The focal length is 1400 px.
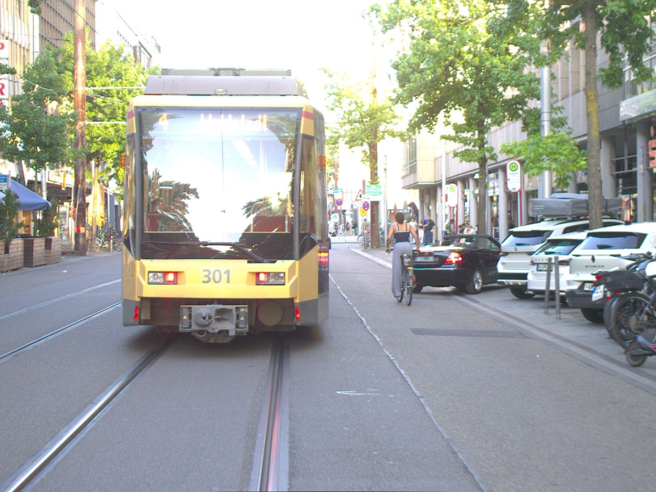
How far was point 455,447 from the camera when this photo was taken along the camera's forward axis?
32.0 ft

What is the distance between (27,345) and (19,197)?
86.1ft

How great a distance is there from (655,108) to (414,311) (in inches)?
488

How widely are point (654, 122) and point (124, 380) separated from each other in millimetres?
25692

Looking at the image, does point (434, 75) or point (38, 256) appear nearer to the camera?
point (434, 75)

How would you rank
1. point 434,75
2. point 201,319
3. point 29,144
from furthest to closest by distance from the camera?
1. point 29,144
2. point 434,75
3. point 201,319

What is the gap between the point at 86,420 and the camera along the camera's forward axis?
11095 millimetres

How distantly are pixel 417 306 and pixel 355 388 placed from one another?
13.9 m

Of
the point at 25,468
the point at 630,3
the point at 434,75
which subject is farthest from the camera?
the point at 434,75

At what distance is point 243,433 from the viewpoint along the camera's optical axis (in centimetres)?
1027

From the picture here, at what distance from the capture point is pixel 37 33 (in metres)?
73.6

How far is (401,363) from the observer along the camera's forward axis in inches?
607

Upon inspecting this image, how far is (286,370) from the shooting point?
14706mm

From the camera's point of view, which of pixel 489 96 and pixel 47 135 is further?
pixel 47 135

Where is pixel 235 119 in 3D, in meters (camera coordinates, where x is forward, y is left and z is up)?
(16.06, 1.06, 1.44)

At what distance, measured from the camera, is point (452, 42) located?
36.5 meters

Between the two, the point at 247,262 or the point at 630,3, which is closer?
the point at 247,262

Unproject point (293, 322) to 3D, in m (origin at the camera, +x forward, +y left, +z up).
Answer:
(16.32, 0.40, -0.88)

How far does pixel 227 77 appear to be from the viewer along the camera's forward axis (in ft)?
54.6

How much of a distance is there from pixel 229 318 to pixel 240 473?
6.51 m

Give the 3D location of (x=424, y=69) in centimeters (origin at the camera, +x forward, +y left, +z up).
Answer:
(3689, -253, 461)

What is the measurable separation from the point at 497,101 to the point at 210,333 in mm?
26339

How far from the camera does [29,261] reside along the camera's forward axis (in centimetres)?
4498
